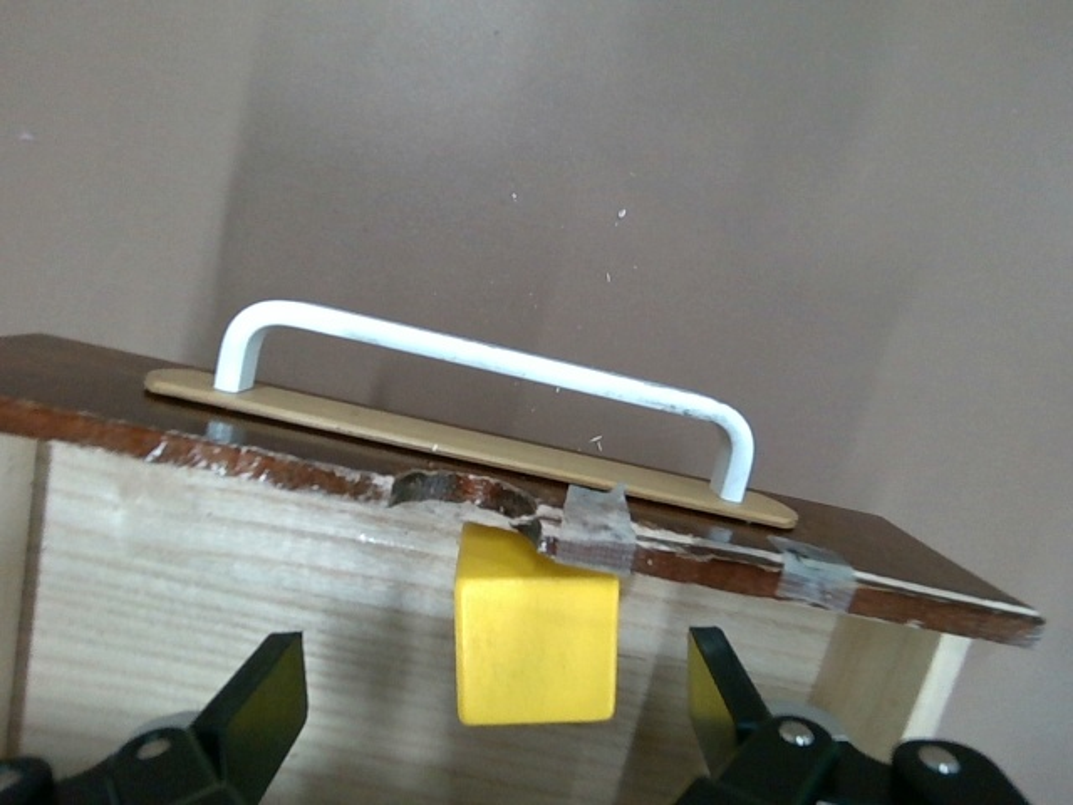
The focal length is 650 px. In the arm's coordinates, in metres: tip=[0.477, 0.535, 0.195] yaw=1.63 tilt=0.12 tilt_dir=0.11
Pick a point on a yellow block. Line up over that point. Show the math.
Yellow block: pixel (533, 619)
Where the gripper would land: (501, 593)
Gap right in the image ≈ 0.010 m
Gap up in the image ≈ -0.009 m
Image right, in the arm's axes = (cos(yaw), sin(yaw)) = (cos(1.63), sin(1.63)) = (-0.059, 0.998)
Image up, in the arm's axes = (-sin(yaw), cos(yaw)) = (-0.998, -0.059)
Move = gap right * image right + gap up * image up = 0.010 * (-0.059, 0.998) + (-0.009) * (-0.998, -0.059) = (0.008, 0.011) m
Goal = tip + move = (0.477, 0.535) + (0.008, 0.011) = (0.485, 0.546) m
Length of the move = sqrt(0.008^2 + 0.011^2) = 0.014 m
Lined up before the move (within 0.02 m)? 0.014 < 0.02, so yes
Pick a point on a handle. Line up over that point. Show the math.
Handle: pixel (240, 347)
Where the gripper would land: (501, 593)
Gap right in the image ≈ -0.075 m
Gap up in the image ≈ 0.070 m
Image right, in the arm's axes = (cos(yaw), sin(yaw)) = (cos(1.63), sin(1.63)) = (-0.059, 0.998)
Image up, in the arm's axes = (-sin(yaw), cos(yaw)) = (-0.998, -0.059)
Move = gap right * image right + gap up * image up = -0.075 * (-0.059, 0.998) + 0.070 * (-0.998, -0.059) = (-0.065, -0.079) m
Goal = tip + move = (0.477, 0.535) + (-0.065, -0.079) = (0.412, 0.456) m
Length of the move = sqrt((-0.065)^2 + (-0.079)^2) = 0.102 m
Lined up before the move (within 0.02 m)? 0.102 >= 0.02, so no
